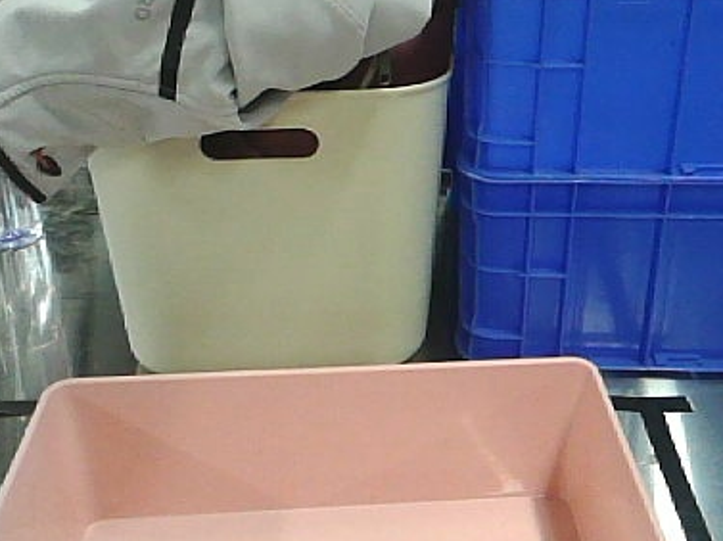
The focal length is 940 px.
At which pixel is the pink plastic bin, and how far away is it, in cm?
(432, 520), 58.6 cm
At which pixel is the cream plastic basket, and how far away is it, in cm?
(328, 259), 66.3 cm
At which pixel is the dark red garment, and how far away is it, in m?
(428, 58), 0.641 m
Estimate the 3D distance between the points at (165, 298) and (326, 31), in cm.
25.2
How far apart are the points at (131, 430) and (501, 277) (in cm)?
27.9
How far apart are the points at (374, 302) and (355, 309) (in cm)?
1.5
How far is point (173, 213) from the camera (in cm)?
63.4
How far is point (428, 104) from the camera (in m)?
0.629
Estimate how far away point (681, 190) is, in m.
0.652
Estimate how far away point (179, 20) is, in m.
0.496
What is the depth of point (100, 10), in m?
0.486
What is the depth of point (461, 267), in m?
0.719
